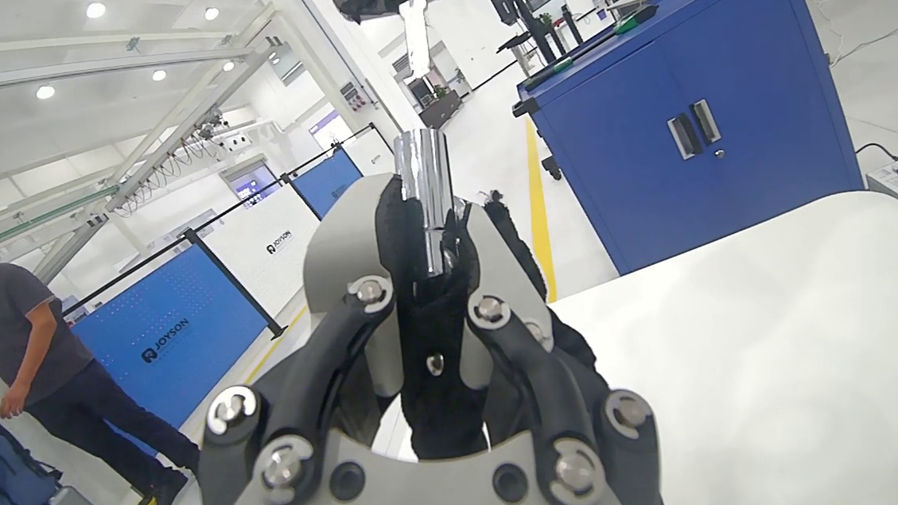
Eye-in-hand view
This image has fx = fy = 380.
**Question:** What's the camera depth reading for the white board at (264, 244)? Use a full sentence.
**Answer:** The camera is separated from the white board at (264, 244) by 368.9 cm.

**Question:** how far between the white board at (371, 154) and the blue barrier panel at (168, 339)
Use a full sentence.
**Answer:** Measured in 3D, the distance from the white board at (371, 154) to the blue barrier panel at (168, 339) is 404.1 cm.

